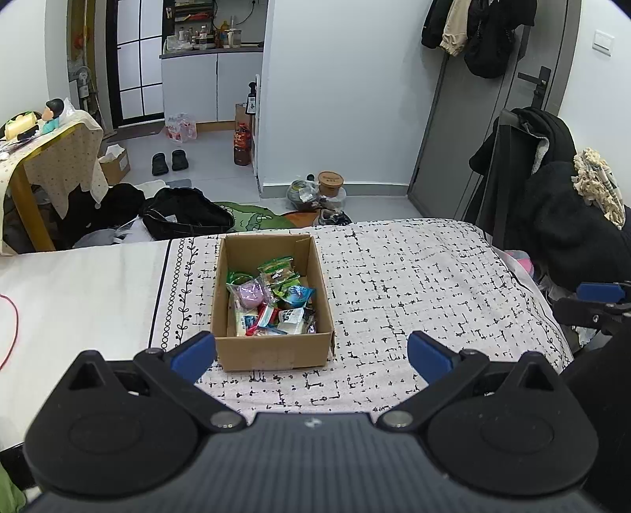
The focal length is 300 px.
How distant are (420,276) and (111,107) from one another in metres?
3.274

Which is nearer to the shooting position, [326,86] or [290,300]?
[290,300]

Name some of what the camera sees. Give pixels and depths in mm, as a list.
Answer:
- chair (503, 177): 588 mm
- patterned cloth (414, 284): 563 mm
- open cardboard box (272, 351): 364 mm
- white sheet (79, 288): 459 mm

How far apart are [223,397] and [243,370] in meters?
0.053

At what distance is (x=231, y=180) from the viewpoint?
170.7cm

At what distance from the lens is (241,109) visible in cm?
180.6

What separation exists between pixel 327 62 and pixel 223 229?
3.053ft

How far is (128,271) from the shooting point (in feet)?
1.683

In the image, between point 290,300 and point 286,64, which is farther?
point 286,64

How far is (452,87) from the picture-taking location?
4.007ft

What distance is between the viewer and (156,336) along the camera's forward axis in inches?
16.60

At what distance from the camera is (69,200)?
92.2 centimetres

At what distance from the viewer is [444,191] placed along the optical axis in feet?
4.780

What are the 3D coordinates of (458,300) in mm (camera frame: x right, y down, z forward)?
(296, 75, 537)

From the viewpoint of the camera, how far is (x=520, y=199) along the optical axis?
0.593 metres

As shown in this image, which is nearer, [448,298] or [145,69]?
[448,298]

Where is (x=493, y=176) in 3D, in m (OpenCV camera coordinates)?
(0.499, -0.241, 0.672)

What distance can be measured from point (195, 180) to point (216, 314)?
1.550 m
